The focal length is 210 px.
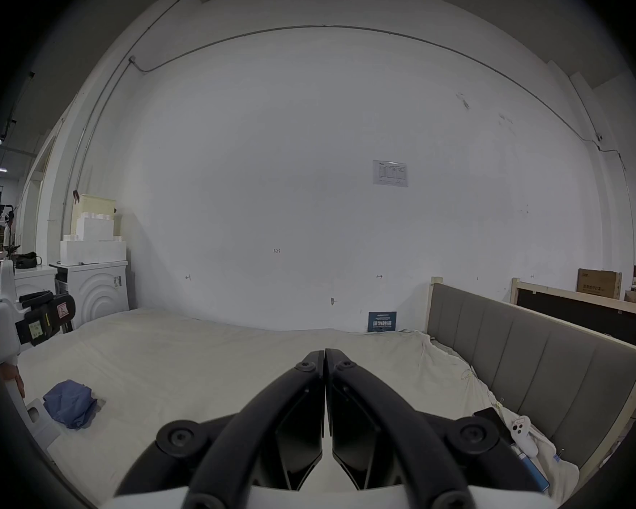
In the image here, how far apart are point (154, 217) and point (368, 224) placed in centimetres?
154.8

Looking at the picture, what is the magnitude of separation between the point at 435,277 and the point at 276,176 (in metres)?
1.131

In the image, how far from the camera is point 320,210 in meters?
1.177

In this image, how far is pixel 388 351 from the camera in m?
0.844

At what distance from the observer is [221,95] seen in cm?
120.4

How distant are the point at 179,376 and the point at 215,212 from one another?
980 millimetres

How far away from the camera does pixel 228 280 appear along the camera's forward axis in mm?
1207

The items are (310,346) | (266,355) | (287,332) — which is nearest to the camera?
(266,355)

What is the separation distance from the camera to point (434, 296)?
3.307 ft

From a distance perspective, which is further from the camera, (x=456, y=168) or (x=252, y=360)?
(x=456, y=168)

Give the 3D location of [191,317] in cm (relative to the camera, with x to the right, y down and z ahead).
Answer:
(-88.9, 42.7, 122.6)

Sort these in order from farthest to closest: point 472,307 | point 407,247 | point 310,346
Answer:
1. point 407,247
2. point 310,346
3. point 472,307

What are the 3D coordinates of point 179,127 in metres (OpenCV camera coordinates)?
(-1.145, -1.046, 1.227)

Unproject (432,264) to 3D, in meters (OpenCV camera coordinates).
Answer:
(0.708, 0.061, 1.142)

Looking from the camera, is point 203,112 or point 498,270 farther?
point 203,112

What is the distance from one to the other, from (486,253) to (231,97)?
220.4 centimetres

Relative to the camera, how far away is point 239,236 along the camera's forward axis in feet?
3.947

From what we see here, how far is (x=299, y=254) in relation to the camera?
1184mm

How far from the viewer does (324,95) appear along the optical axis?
116.6 cm

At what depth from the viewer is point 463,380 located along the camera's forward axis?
20.18 inches

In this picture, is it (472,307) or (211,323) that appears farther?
(211,323)

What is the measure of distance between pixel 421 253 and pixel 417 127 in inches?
34.46

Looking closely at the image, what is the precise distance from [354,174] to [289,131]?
516mm
